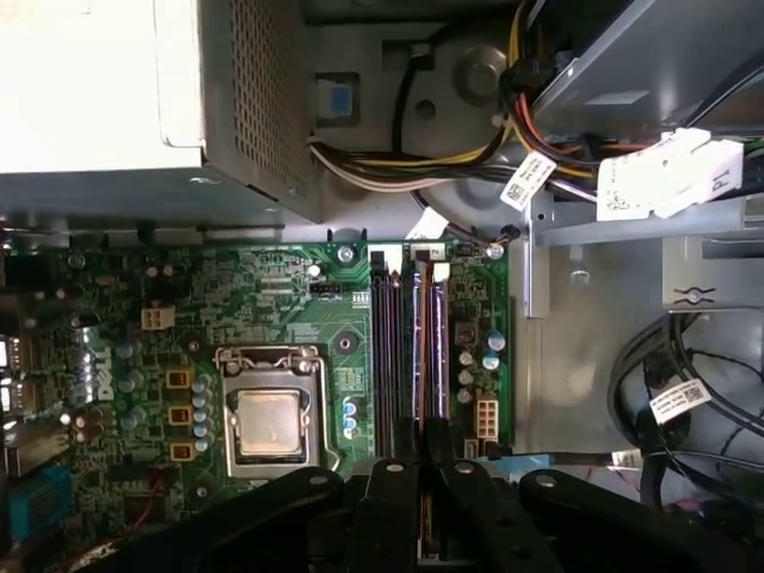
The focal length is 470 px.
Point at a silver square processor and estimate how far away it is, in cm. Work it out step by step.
Pixel: (269, 429)
Opposite edges: (269, 389), (269, 455)
Size in pixels = 455 - 389 = 66 px
True size ≈ 3.3 cm
Depth = focal length * true size / size in pixels = 470 * 3.3 / 66 = 23.5 cm
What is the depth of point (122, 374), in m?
0.233
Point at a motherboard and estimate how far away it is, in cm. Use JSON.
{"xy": [179, 376], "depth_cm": 22.7}
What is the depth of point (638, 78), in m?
0.148
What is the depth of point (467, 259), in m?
0.229
